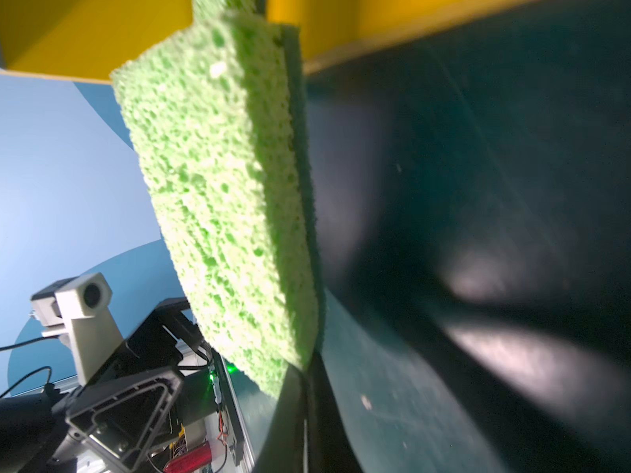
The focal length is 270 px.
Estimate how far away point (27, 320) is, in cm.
56.4
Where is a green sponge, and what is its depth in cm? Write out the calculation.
Pixel: (209, 94)
Edge pixels: (193, 25), (307, 363)
Size in pixels = sqrt((307 - 193)^2 + (363 - 25)^2) = 357 px
Physical size: about 9.1 cm
Distance from the camera = focal length * physical size / size in pixels = 270 * 9.1 / 357 = 6.9 cm
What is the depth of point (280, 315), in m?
0.081
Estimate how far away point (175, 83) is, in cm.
7.0
